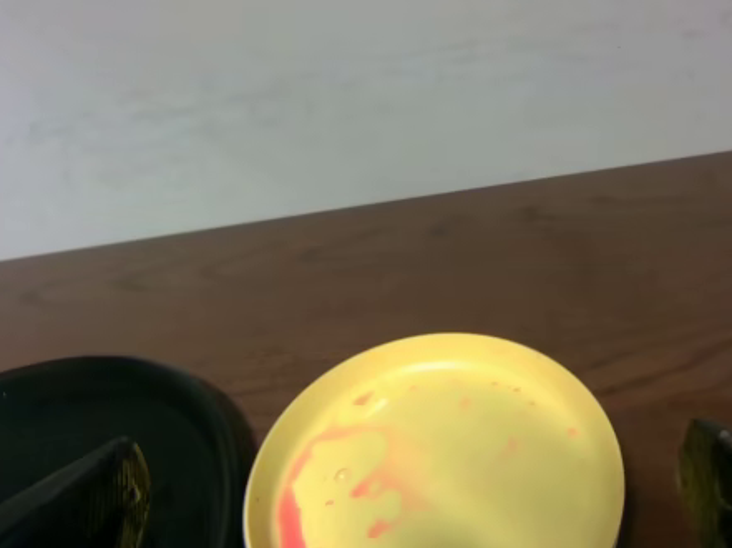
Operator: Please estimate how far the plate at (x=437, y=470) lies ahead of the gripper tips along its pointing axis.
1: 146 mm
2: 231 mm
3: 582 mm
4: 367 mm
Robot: 1
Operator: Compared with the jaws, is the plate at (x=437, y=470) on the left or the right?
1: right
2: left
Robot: 1
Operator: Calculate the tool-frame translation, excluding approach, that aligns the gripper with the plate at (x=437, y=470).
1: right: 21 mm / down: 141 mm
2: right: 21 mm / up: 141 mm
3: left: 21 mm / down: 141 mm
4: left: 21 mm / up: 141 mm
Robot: 1
